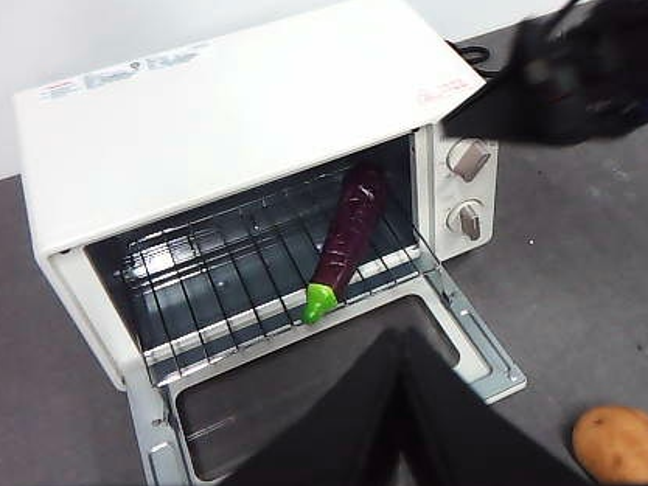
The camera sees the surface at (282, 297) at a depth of 63.8 centimeters.
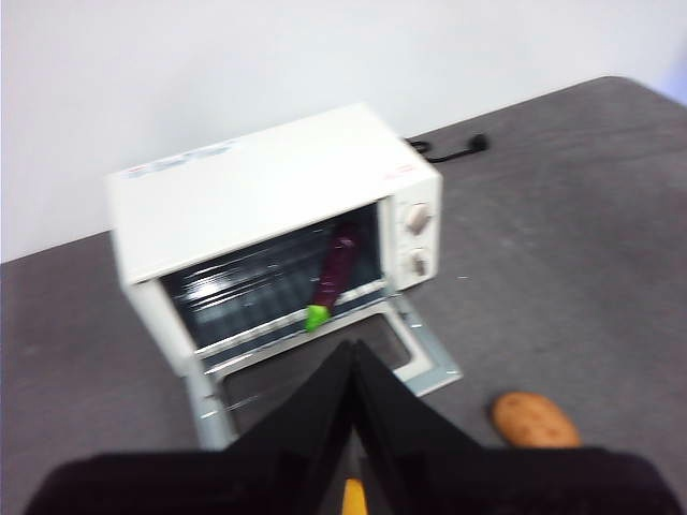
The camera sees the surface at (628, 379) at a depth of 59.0 centimeters.
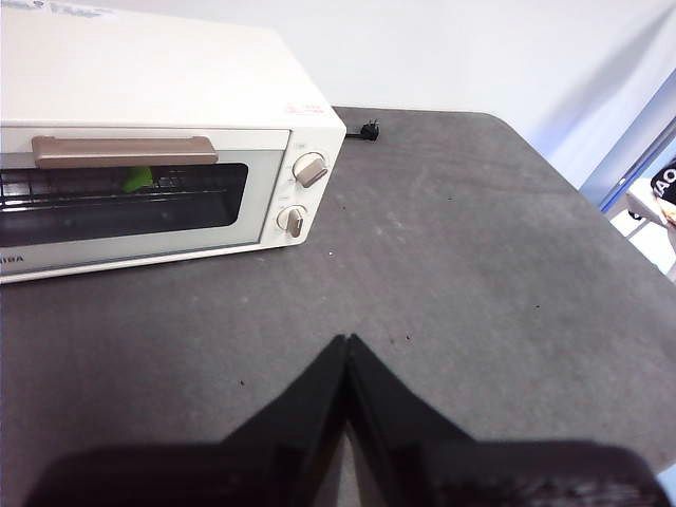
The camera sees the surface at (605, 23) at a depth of 114.1 centimeters.
